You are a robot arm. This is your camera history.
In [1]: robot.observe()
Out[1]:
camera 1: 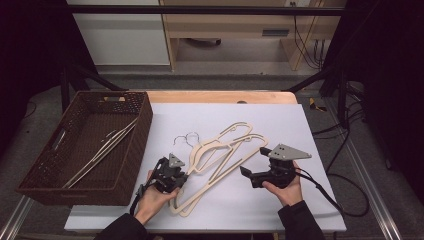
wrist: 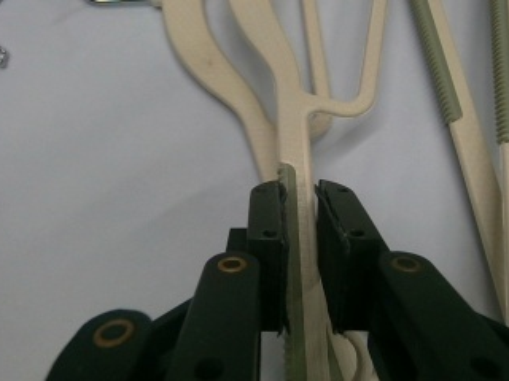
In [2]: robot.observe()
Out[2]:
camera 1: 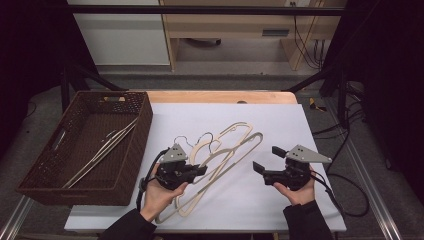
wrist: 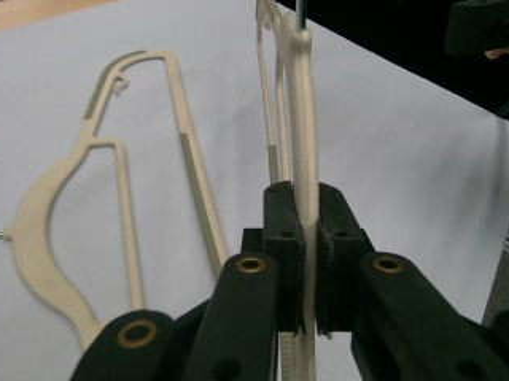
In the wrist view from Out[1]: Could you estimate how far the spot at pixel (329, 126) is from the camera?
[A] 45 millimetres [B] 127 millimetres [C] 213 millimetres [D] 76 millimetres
B
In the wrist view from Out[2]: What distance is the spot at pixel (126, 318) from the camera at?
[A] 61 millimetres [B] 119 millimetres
A
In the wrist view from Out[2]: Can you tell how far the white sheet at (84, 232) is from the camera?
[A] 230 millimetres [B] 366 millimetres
A
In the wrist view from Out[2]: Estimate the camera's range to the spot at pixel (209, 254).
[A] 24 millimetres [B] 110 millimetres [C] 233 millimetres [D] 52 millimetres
C
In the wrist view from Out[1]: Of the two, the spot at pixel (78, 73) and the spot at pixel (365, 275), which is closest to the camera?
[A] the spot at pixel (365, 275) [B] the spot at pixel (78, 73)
A
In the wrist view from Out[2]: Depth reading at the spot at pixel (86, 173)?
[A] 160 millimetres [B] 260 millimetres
B
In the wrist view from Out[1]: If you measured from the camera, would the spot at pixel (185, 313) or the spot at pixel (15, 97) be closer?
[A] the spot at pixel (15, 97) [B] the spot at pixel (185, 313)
B
